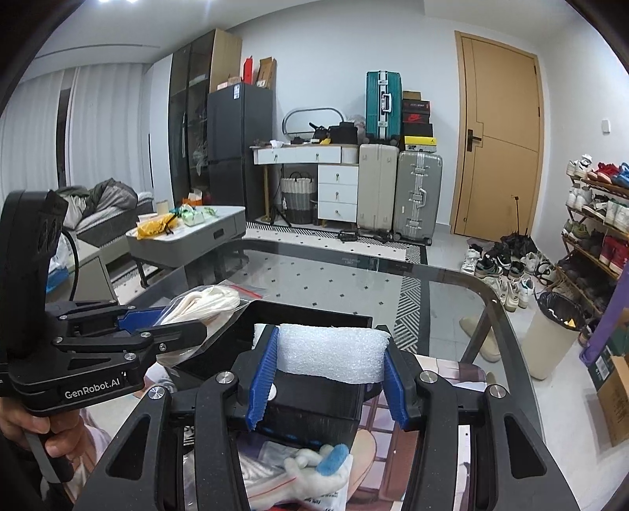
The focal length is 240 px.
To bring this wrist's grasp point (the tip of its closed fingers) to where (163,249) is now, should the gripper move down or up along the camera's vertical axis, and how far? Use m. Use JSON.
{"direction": "up", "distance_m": 0.146}

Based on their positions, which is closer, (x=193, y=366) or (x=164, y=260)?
(x=193, y=366)

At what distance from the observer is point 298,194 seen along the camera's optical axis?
2.098m

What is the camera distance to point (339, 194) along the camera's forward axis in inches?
76.51

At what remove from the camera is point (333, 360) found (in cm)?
9.2

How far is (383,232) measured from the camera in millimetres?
1954

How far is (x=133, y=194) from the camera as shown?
4.259ft

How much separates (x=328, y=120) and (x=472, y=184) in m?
1.514

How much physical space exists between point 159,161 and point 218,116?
123.0cm

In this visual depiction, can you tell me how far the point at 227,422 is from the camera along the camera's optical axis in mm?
61

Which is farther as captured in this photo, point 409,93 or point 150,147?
point 150,147

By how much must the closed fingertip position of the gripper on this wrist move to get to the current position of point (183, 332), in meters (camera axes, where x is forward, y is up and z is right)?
(0.007, -0.004, -0.096)

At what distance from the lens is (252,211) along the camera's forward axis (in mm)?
2302

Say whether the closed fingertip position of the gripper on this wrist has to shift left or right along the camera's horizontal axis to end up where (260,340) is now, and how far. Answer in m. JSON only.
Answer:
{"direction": "left", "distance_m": 0.031}

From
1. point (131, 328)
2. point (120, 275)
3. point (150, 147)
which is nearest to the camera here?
point (131, 328)

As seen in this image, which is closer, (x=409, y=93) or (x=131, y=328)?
(x=131, y=328)

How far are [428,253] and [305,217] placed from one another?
3.739 ft

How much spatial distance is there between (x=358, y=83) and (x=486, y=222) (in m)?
1.841

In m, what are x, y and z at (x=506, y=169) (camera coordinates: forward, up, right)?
(1.681, 0.985, 1.718)

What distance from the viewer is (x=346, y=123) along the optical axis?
66.98 inches

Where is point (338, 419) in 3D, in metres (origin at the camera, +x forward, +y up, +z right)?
(0.140, -0.098, 0.008)

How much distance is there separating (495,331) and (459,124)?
2.202 metres

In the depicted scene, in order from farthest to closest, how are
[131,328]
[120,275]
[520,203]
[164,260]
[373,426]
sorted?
[520,203] > [120,275] > [164,260] > [373,426] > [131,328]

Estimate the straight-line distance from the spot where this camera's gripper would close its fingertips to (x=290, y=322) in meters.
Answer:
0.127

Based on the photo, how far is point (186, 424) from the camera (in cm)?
6.1

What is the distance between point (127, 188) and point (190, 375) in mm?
1934

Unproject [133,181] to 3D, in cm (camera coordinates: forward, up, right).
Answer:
(245.5, 131.1, -277.8)
